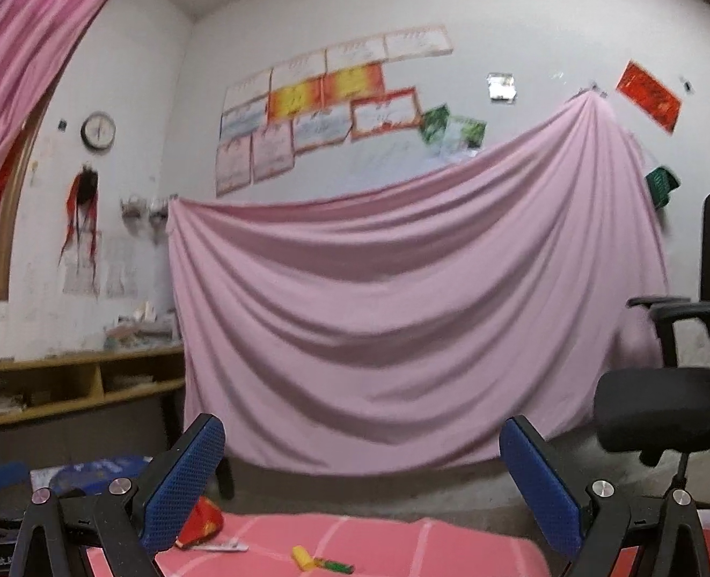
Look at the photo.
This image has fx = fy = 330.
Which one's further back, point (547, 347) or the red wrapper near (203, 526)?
point (547, 347)
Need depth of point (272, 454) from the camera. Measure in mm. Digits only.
1043
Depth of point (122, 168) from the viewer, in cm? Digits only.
124.4
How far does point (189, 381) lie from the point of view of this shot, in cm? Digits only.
109.0
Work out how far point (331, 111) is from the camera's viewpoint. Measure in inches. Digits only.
48.6
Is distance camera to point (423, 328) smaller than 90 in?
yes
